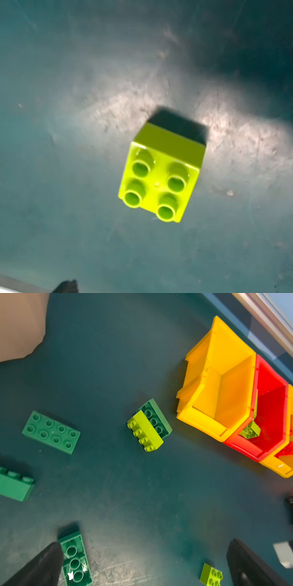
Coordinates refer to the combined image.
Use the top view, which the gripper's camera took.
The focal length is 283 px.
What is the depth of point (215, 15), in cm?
11.0
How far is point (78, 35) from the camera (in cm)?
12.4
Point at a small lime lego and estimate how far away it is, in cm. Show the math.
Position in the image: (160, 178)
Edges: (144, 209), (176, 133)
Apparent size = sqrt((176 - 144)^2 + (209 - 133)^2) = 82 px
Physical size: about 3.7 cm
Depth = focal length * physical size / apparent size = 283 * 3.7 / 82 = 12.8 cm
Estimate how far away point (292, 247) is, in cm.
15.0
